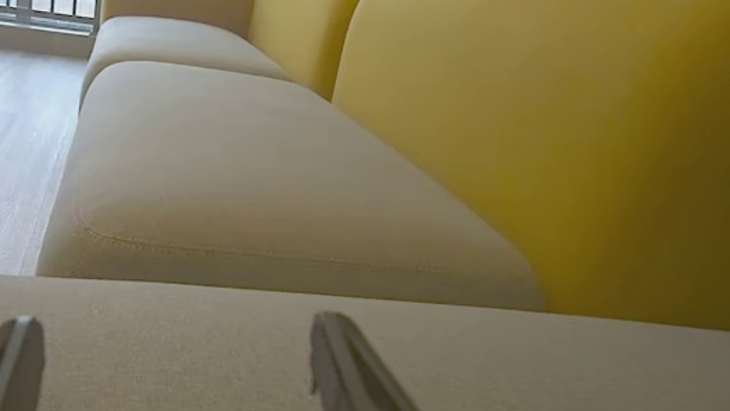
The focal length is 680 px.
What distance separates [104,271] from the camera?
2.196ft

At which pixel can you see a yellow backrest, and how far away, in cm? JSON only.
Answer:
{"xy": [616, 124], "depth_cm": 87.5}

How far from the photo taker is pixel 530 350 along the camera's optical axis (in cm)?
52.9

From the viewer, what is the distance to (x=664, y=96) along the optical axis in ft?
2.74

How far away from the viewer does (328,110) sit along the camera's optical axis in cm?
147.7

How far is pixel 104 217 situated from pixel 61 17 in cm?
352.1

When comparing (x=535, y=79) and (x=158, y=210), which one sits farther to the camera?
(x=535, y=79)

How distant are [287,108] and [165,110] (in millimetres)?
300

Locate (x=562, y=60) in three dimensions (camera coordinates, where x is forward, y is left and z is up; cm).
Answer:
(98.6, -24.2, 18.1)

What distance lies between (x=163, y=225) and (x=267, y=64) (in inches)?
52.72

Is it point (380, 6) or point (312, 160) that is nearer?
point (312, 160)

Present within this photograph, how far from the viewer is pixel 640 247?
0.84 meters

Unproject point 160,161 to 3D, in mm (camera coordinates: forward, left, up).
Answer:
(871, 262, 60)

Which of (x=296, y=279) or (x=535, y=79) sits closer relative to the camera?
(x=296, y=279)

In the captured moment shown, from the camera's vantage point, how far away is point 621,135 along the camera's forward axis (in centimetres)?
86.8

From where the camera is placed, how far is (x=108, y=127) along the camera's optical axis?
1021mm

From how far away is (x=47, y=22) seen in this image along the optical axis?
369.9 cm

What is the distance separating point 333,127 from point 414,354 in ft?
2.96
